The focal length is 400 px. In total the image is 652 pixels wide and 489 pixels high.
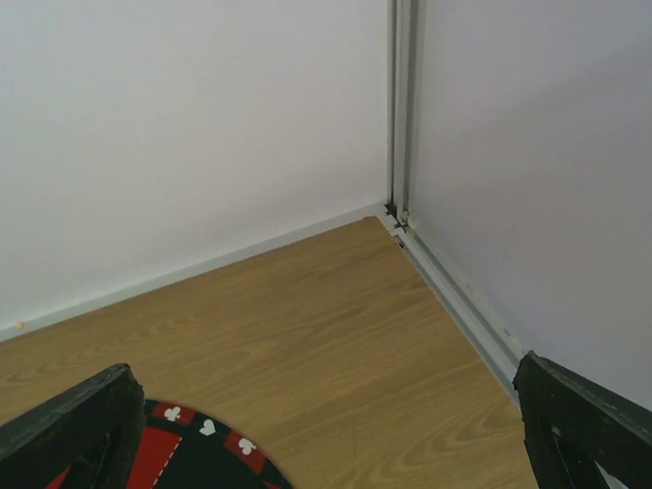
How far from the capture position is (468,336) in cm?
41.5

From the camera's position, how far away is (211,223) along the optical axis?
49.2 centimetres

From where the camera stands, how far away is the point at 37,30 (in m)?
0.304

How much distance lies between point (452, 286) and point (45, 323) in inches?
19.28

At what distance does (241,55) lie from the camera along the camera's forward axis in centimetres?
37.1

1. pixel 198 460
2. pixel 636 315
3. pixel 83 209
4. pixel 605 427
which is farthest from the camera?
pixel 83 209

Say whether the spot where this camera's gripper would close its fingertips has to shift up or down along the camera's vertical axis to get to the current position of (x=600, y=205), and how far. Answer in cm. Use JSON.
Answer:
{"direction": "up", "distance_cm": 5.9}

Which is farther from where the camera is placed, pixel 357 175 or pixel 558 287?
pixel 357 175

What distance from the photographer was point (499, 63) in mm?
297

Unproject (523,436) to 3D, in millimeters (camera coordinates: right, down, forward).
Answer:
(167, 163, 337)

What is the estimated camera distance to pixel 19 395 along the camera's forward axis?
1.354ft

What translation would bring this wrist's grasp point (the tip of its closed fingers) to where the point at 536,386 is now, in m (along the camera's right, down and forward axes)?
(0.045, -0.002, -0.010)

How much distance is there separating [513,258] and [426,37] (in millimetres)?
222

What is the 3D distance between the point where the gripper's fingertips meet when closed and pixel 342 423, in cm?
29.5

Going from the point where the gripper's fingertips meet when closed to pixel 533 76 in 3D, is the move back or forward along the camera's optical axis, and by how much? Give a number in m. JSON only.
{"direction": "forward", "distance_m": 0.176}

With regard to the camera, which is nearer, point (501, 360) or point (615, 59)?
point (615, 59)

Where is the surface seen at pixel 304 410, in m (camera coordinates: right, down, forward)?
(-0.022, 0.154, 0.373)

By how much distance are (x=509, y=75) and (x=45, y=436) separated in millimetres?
329

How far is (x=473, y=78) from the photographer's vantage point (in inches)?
12.98

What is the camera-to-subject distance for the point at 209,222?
1.610ft

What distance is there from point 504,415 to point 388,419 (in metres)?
0.103

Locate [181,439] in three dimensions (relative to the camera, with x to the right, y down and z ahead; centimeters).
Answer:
(-13.4, 17.8, 36.3)

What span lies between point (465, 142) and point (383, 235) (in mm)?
181

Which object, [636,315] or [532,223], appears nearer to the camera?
[636,315]

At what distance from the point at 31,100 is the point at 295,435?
37.0cm

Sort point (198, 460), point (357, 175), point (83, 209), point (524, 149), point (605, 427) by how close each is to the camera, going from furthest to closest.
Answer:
point (357, 175)
point (83, 209)
point (198, 460)
point (524, 149)
point (605, 427)

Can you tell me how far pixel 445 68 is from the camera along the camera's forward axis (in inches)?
14.21
